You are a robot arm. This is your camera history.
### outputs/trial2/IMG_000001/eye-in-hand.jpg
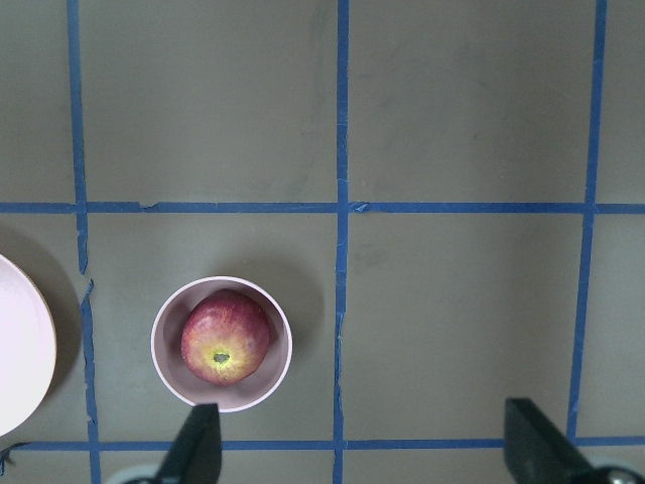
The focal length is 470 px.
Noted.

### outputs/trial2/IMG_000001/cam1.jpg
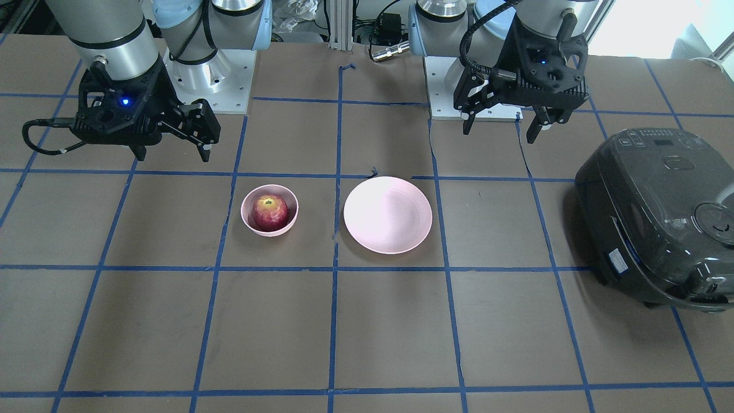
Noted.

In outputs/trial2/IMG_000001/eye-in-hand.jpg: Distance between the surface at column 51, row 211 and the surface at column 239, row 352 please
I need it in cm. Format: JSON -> {"result_cm": 22.2}
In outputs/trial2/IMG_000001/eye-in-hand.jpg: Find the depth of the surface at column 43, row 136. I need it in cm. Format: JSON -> {"result_cm": 42.3}
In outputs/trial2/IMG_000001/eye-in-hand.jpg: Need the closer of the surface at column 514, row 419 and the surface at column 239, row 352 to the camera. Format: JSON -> {"result": "surface at column 514, row 419"}
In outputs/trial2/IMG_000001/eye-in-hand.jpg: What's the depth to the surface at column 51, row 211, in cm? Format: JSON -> {"result_cm": 43.1}
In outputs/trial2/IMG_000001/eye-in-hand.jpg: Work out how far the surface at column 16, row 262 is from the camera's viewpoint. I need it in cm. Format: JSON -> {"result_cm": 43.6}
